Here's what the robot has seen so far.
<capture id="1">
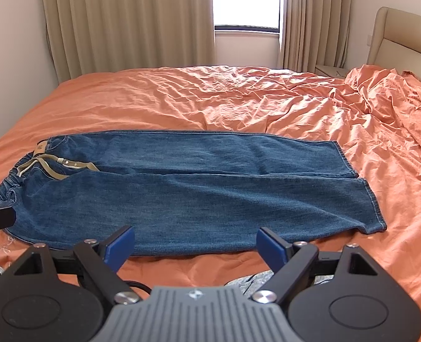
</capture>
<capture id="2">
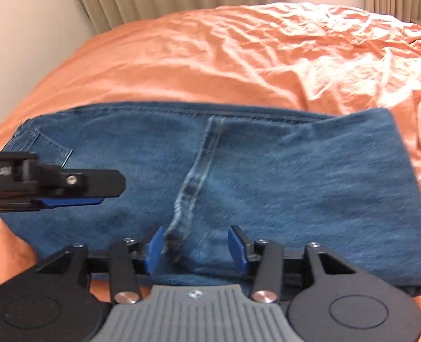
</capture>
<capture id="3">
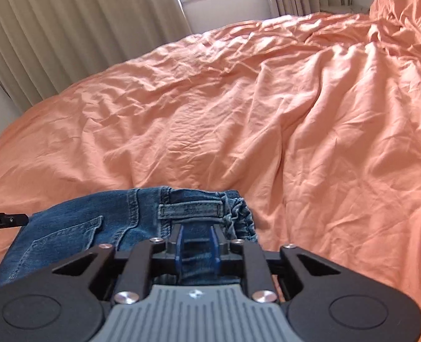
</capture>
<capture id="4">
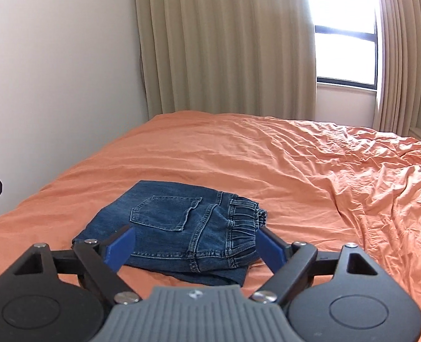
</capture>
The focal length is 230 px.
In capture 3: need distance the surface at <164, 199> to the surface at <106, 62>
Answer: 56.1 in.
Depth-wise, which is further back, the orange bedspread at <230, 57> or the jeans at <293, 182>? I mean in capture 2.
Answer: The orange bedspread.
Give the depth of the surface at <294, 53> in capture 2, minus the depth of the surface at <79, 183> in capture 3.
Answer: 4.6 in.
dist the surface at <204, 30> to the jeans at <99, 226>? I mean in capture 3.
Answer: 58.0 in.
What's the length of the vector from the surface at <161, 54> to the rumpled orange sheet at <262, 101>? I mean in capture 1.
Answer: 47.1 in.
